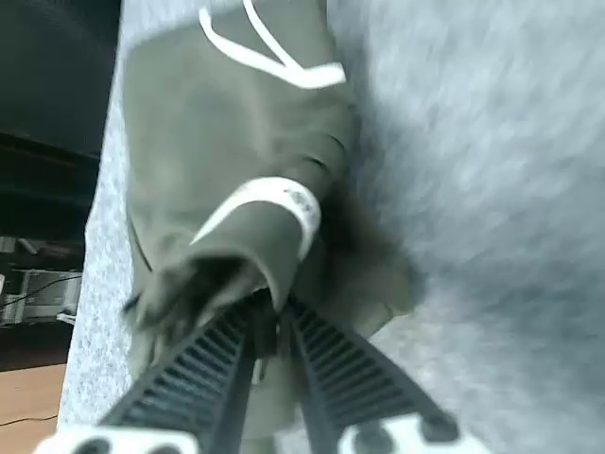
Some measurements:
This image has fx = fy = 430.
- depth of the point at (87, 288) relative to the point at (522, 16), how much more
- approx. 5.3 inches
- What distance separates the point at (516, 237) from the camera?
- approx. 5.4 inches
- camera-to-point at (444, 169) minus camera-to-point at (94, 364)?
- approx. -4.3 inches
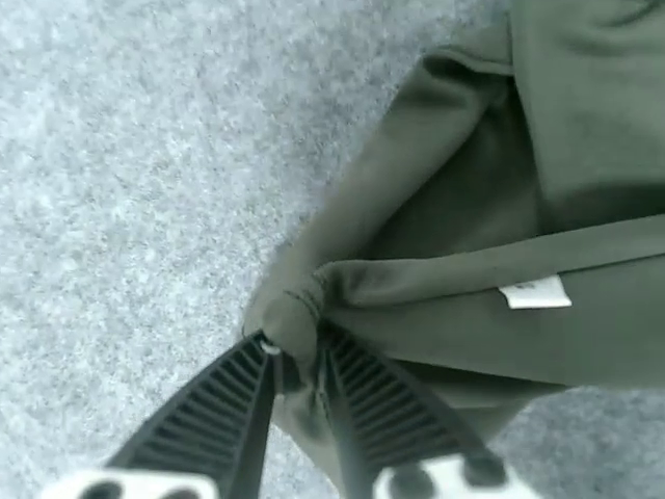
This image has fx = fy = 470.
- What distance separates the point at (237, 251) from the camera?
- approx. 7.0 inches
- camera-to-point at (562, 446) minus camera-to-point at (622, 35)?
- approx. 1.7 inches
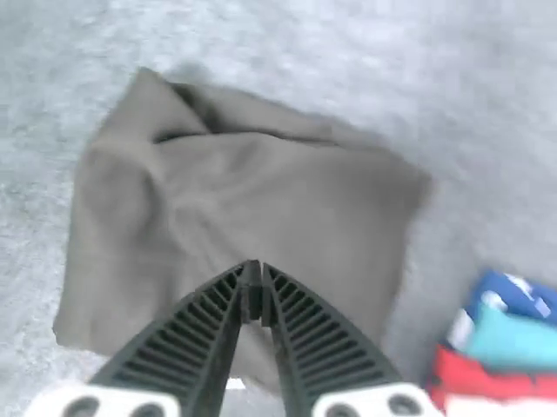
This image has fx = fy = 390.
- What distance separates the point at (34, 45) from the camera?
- approx. 8.4 inches
